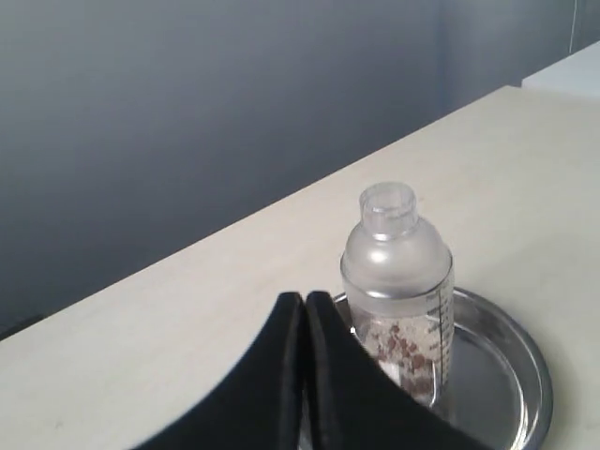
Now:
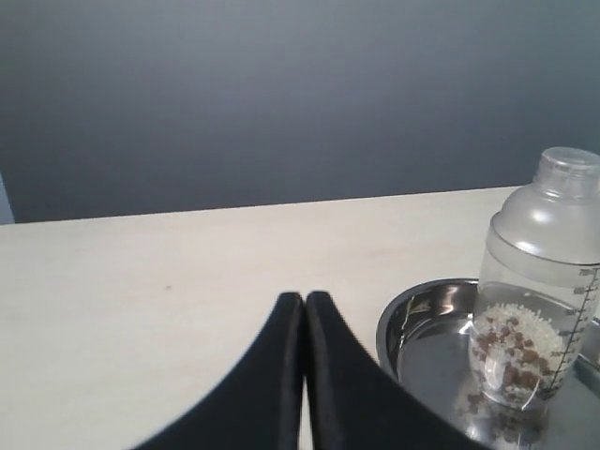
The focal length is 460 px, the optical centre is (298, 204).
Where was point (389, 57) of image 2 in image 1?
[212, 62]
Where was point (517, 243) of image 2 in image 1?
[368, 290]
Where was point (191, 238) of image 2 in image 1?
[69, 346]
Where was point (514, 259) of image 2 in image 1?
[370, 302]
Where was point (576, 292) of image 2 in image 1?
[429, 313]
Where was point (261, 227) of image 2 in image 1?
[141, 300]
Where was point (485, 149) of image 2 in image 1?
[335, 114]
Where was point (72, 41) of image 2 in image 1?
out of view
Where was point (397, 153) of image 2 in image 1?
[257, 147]
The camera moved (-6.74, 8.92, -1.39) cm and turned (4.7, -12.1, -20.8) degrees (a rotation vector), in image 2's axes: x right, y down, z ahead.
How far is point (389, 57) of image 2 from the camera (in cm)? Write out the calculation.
Same point in image 1: (212, 62)
Lens distortion: small
Corrected for the turn = (212, 62) rotated by (-4.7, 12.1, 20.8) degrees = (356, 99)
Disparity in y = 99 - 57 = 42 px
Pixels from centre = 99 - 204 = -105 px
Depth = (focal length · move down - pixels from centre · move ahead) / disparity = (460 · 8.92 - (-105) · (-1.39)) / 42 = (4103.2 - 145.95) / 42 = 3957.25 / 42 = 94.2 cm
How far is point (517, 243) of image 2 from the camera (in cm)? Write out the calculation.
Same point in image 1: (368, 290)
Lens distortion: small
Corrected for the turn = (368, 290) rotated by (-4.7, 12.1, 20.8) degrees = (427, 373)
Disparity in y = 373 - 243 = 130 px
Pixels from centre = 373 - 204 = 169 px
Depth = (focal length · move down - pixels from centre · move ahead) / disparity = (460 · 8.92 - 169 · (-1.39)) / 130 = (4103.2 - (-234.91)) / 130 = 4338.11 / 130 = 33.4 cm
